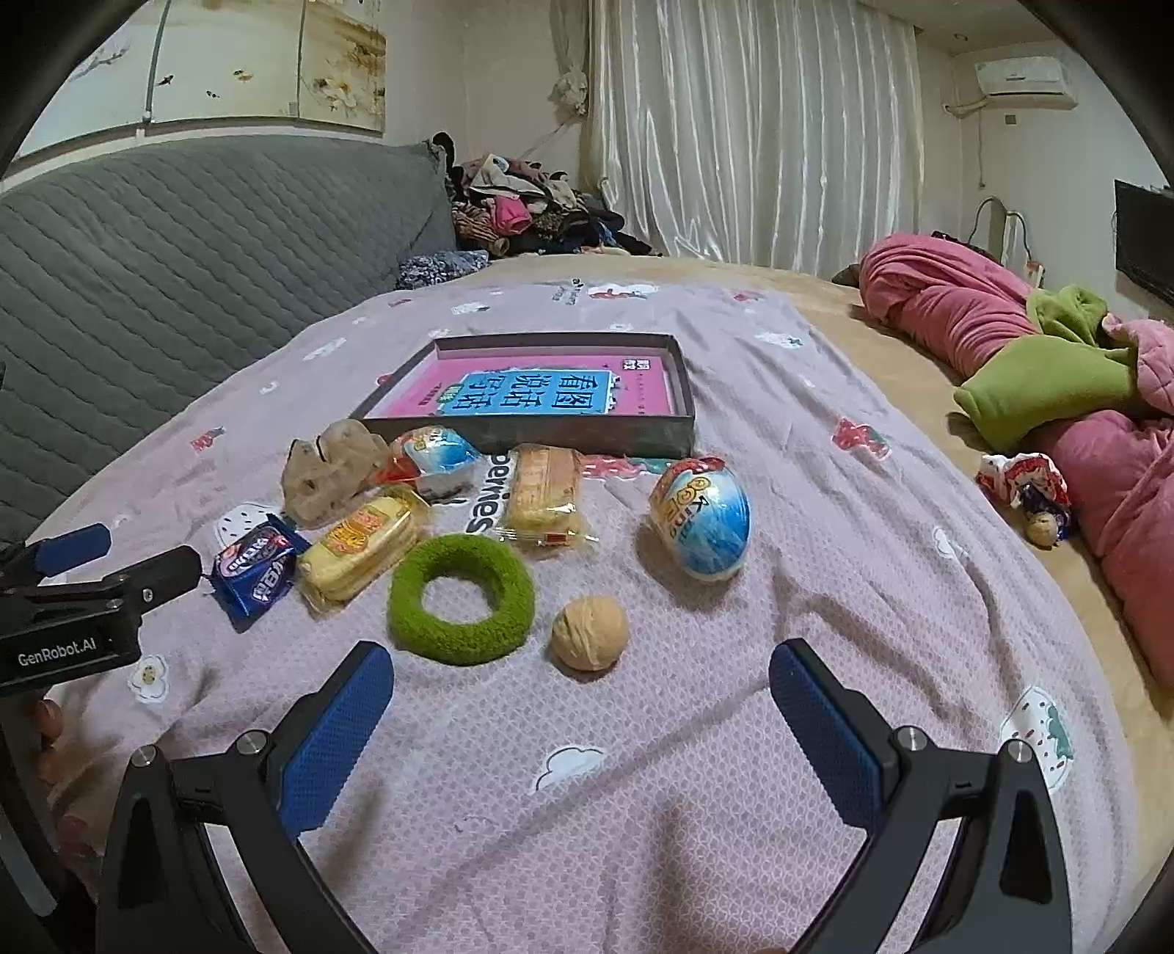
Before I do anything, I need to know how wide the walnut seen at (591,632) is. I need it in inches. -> approximately 1.3 inches
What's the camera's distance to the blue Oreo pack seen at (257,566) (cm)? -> approximately 21.7 centimeters
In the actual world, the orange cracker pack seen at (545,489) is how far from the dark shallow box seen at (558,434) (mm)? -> approximately 107 millimeters
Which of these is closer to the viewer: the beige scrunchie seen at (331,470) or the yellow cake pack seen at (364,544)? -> the yellow cake pack
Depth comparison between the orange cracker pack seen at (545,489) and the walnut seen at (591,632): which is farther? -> the orange cracker pack
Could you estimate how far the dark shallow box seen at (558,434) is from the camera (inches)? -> approximately 13.9 inches
